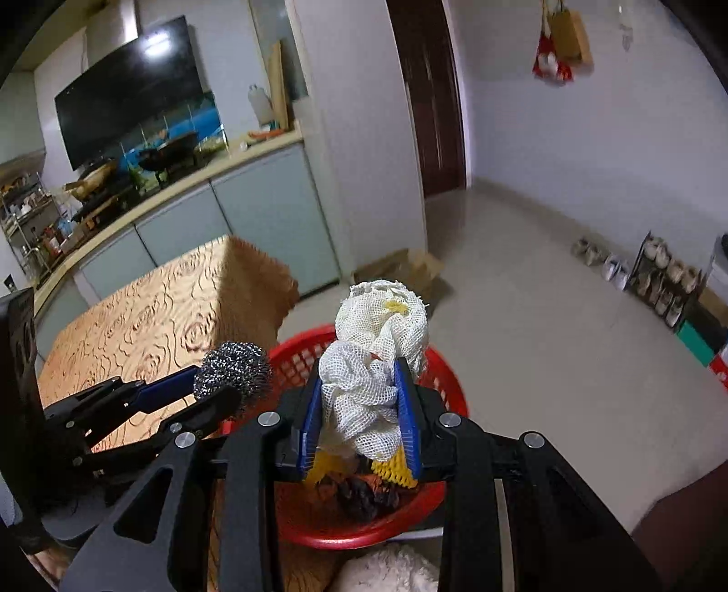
Of the spot at pixel (174, 292) and the spot at pixel (198, 203), the shallower in depth is the spot at pixel (174, 292).
Of the spot at pixel (386, 149) and the spot at pixel (505, 268), the shallower in depth is the spot at pixel (386, 149).
Of the spot at pixel (463, 444) and the spot at pixel (436, 118), the shallower in depth is the spot at pixel (463, 444).
The spot at pixel (280, 164) sits 0.95 meters from the camera.
